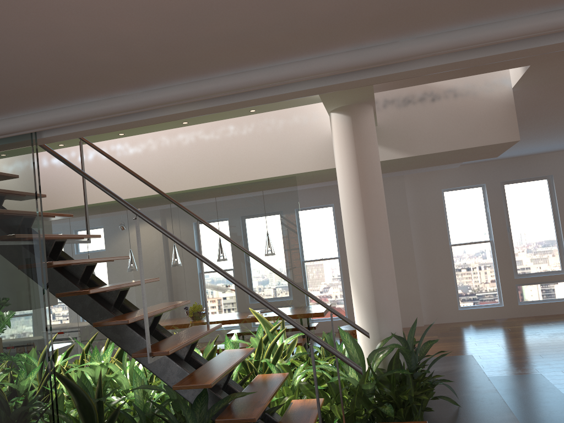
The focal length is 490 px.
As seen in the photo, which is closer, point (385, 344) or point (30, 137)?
point (30, 137)

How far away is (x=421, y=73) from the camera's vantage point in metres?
2.05

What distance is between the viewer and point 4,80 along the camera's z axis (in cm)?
181

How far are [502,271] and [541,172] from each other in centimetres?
182

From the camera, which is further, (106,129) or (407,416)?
(407,416)

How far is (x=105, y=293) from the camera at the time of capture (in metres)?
2.81

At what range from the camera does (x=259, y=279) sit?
4.56 m

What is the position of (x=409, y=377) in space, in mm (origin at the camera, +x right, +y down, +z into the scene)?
(797, 1035, 3054)

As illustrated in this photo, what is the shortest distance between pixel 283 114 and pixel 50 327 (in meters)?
2.81

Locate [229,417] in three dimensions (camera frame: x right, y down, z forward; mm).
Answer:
(-248, 969, 2300)

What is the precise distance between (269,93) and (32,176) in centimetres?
117

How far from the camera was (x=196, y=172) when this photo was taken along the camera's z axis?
459 cm

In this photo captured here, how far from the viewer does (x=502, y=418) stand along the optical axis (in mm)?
3134

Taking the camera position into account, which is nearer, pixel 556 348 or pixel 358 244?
pixel 358 244

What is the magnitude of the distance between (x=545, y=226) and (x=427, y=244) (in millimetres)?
1972

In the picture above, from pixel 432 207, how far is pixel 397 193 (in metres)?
0.66

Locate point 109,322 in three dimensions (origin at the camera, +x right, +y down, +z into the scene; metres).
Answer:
(-0.86, 0.55, 2.43)

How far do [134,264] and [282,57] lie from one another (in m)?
3.47

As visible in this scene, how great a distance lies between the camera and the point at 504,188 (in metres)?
8.49

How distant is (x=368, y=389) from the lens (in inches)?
121

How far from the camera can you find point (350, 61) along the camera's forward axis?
6.18 ft

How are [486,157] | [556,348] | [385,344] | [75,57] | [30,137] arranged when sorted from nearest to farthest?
[75,57] → [30,137] → [385,344] → [486,157] → [556,348]

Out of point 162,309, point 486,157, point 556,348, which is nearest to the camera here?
point 162,309
